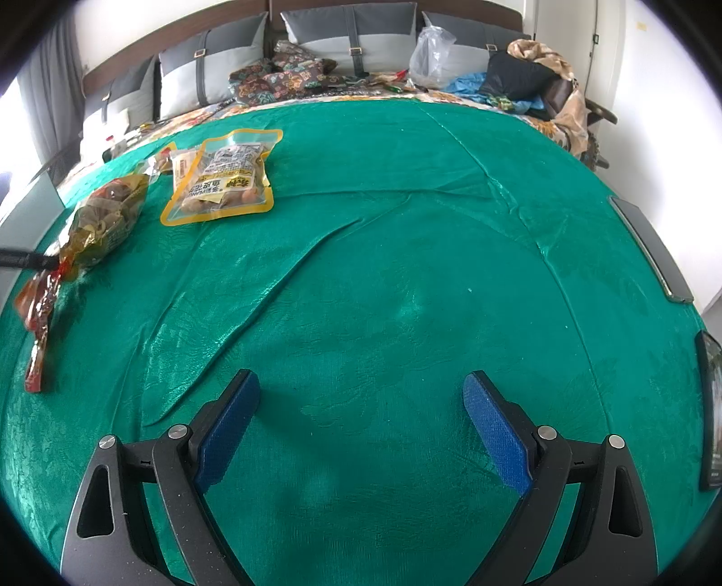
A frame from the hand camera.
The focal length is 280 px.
The yellow-edged packet at column 224, row 175 lies at roughly 0.196m from the camera.
The surface at column 149, row 251 lies at roughly 0.179m from the camera.
The surface at column 340, row 427 lies at roughly 0.106m from the camera.
The surface at column 474, row 394 lies at roughly 0.100m from the camera.
The surface at column 545, row 250 lies at roughly 0.168m from the camera.
The surface at column 461, row 195 lies at roughly 0.207m from the camera.
In camera coordinates, the surface at column 412, row 80 has a depth of 0.797m.
The surface at column 286, row 340 sits 0.131m from the camera.
